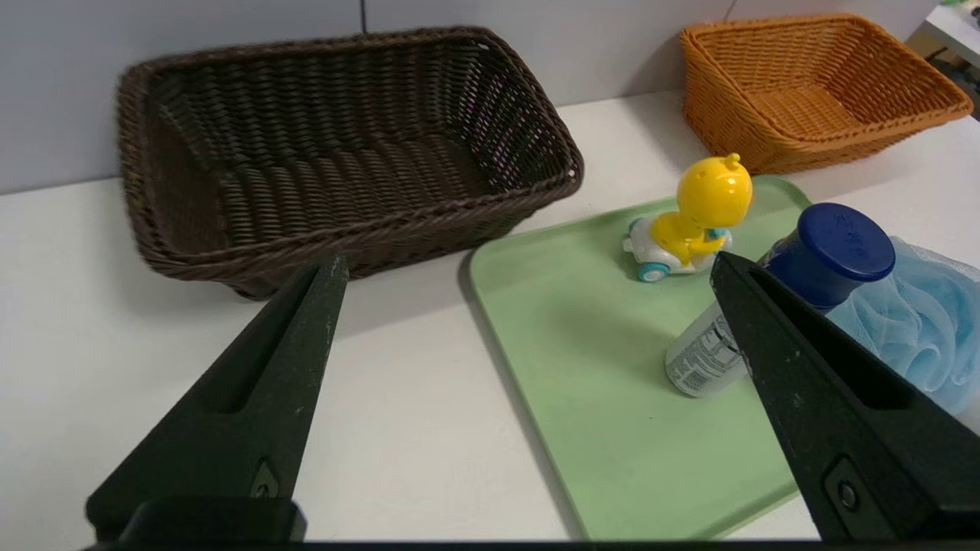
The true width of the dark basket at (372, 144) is 19 cm.
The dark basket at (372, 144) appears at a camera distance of 47 cm.
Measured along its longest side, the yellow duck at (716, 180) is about 9 cm.
